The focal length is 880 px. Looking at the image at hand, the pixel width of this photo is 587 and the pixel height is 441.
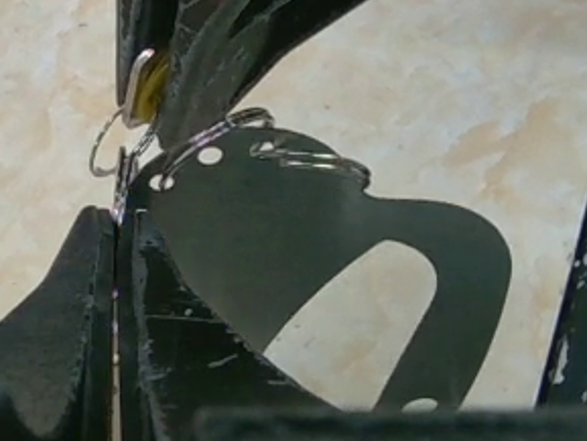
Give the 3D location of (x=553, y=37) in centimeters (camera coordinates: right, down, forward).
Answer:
(10.7, -7.8, 39.0)

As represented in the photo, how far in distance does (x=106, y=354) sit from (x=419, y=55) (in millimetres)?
325

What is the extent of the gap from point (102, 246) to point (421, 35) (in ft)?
0.986

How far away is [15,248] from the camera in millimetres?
364

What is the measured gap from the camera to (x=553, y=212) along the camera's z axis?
13.21 inches

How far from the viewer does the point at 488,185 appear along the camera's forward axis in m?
0.347

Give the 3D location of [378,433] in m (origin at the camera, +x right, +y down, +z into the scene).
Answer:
(0.003, 0.008, 0.036)

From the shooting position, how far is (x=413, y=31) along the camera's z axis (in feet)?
1.337

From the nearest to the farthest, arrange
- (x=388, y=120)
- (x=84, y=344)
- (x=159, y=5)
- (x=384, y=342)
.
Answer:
(x=84, y=344) < (x=159, y=5) < (x=384, y=342) < (x=388, y=120)

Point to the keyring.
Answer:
(303, 224)

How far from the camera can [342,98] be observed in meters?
0.388

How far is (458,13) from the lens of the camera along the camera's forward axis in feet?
1.345

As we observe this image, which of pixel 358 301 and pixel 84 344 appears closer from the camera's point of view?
pixel 84 344

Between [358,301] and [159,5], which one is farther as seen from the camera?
[358,301]

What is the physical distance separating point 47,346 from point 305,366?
0.225 m

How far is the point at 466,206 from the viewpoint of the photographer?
13.47 inches

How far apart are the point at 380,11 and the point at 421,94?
2.40 inches

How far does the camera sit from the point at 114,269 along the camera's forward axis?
0.401 ft
